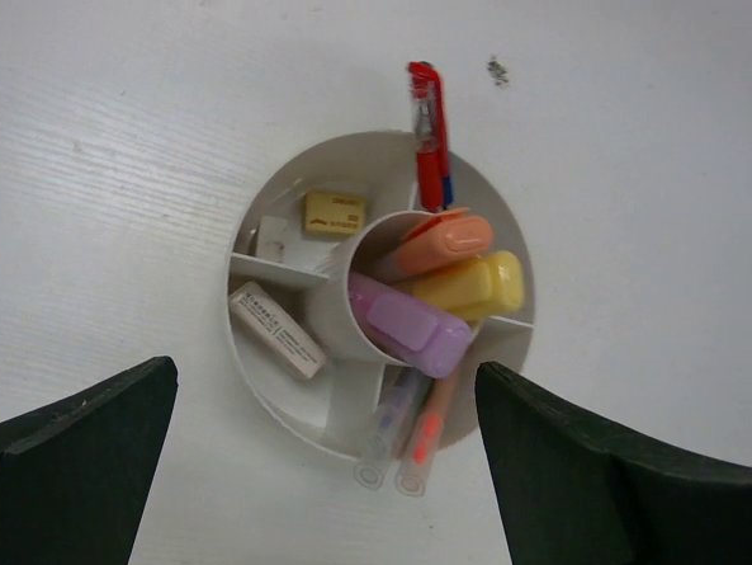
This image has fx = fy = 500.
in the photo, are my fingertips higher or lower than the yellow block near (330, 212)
In the photo, the fingertips appear lower than the yellow block near (330, 212).
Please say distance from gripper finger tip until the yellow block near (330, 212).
From the end effector fingertips to the yellow block near (330, 212) it is 13.8 cm.
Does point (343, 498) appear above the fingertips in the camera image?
No.
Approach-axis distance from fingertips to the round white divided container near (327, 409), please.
The forward offset of the round white divided container from the gripper's fingertips along the approach axis is 6.3 cm.
